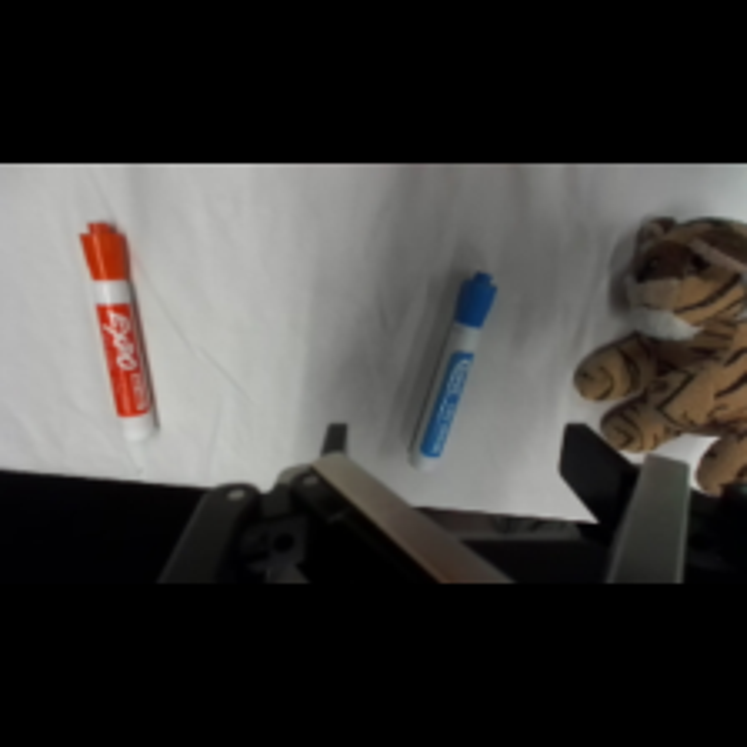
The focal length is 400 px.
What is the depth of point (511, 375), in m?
0.253
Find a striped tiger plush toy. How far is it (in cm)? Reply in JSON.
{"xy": [675, 341], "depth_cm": 20.4}
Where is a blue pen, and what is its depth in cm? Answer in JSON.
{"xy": [451, 368], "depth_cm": 23.6}
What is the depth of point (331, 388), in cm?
25.2
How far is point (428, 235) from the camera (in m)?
0.224
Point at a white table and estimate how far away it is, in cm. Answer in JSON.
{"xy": [285, 218], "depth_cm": 21.9}
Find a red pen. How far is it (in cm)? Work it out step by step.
Pixel: (121, 328)
Opposite edges: (99, 220), (144, 439)
Size in the image = sqrt((144 - 99)^2 + (439 - 220)^2) = 224 px
Physical size: about 12.7 cm
Distance = focal length * physical size / size in the image = 400 * 12.7 / 224 = 22.7 cm
